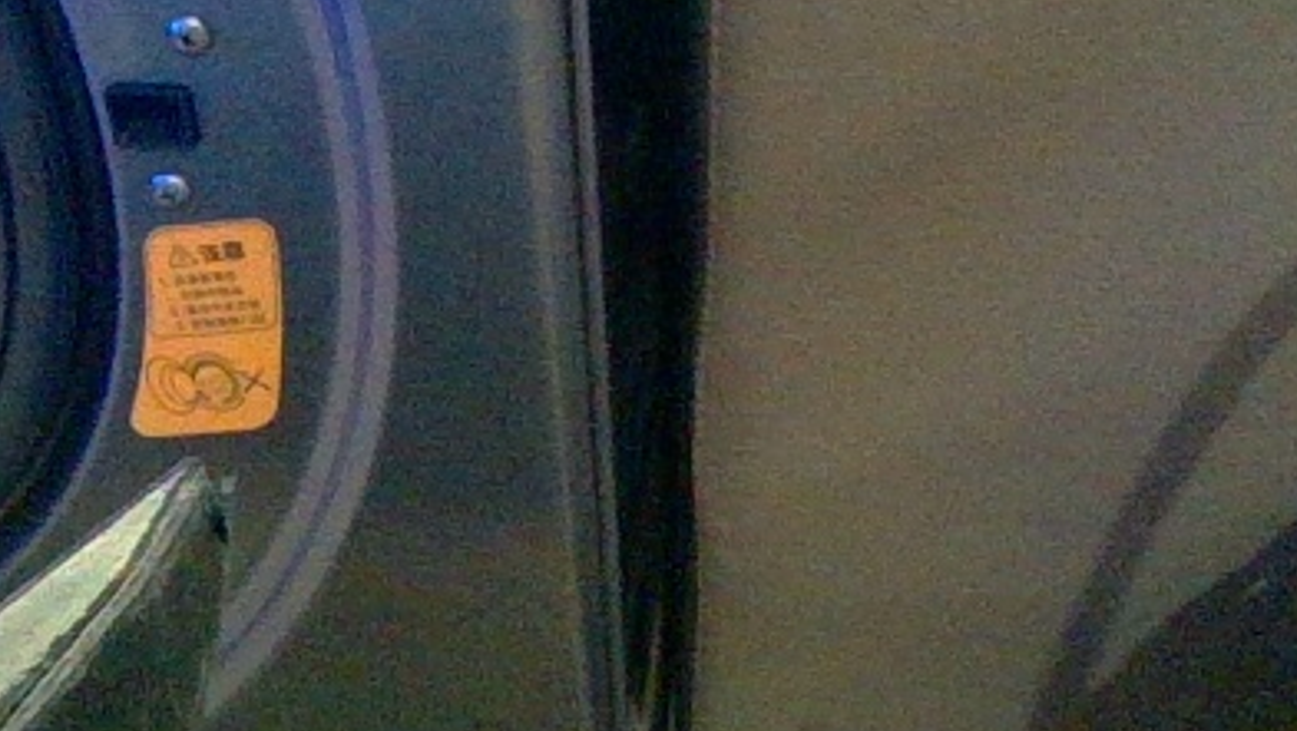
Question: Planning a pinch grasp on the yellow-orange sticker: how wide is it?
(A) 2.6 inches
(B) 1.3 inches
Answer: (B)

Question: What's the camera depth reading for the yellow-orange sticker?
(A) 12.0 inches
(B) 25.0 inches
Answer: (A)

